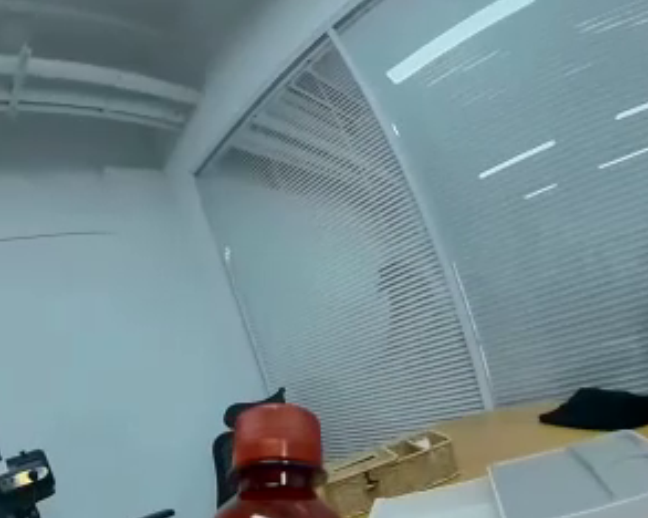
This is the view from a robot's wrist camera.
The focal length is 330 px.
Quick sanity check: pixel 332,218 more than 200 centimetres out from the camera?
No
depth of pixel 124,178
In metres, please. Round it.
1.86
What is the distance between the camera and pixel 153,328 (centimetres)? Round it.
150
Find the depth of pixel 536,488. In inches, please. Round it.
14
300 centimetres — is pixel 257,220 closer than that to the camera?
Yes
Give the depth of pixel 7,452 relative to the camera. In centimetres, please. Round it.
81
